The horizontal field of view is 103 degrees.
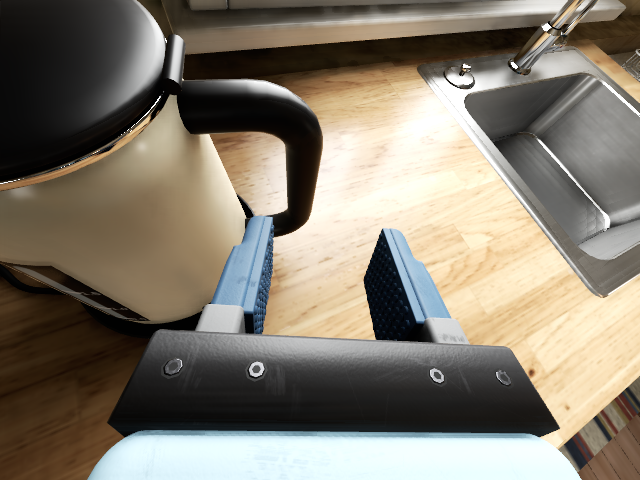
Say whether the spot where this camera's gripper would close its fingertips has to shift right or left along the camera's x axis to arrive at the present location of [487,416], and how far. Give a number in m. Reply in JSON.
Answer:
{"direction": "right", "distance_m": 0.036}

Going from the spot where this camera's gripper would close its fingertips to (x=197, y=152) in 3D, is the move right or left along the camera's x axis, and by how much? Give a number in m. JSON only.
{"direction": "left", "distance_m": 0.067}

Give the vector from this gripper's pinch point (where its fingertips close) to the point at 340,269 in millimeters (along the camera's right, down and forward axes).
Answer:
(24, 30, 181)

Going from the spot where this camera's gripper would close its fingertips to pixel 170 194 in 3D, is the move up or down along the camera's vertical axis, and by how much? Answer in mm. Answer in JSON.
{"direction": "up", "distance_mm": 28}

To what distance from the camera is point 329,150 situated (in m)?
0.39

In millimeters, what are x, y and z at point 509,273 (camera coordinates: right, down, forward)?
(262, 46, 352)

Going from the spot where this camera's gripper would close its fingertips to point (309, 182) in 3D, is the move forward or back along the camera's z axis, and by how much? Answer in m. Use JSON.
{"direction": "forward", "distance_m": 0.047}

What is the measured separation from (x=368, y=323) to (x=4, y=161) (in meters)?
0.29

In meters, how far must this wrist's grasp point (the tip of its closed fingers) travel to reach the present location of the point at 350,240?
0.20

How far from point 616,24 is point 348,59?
39.25 inches

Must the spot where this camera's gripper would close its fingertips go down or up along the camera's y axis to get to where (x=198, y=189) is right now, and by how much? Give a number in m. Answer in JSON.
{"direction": "up", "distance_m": 0.034}

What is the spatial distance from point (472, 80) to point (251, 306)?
64.3cm

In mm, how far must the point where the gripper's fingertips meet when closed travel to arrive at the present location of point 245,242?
44

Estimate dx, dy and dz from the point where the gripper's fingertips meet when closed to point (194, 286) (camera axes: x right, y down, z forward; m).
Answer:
(-0.097, 0.030, 0.063)

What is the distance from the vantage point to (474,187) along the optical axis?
0.41 metres

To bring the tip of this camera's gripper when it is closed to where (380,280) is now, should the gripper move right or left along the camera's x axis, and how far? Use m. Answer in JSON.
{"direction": "right", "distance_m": 0.026}

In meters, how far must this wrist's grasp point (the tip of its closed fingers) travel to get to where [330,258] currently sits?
0.19

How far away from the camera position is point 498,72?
556 millimetres

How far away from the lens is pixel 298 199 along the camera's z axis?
196mm

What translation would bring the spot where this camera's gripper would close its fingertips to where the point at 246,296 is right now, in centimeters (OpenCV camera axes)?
(-2.5, 1.2, -5.1)
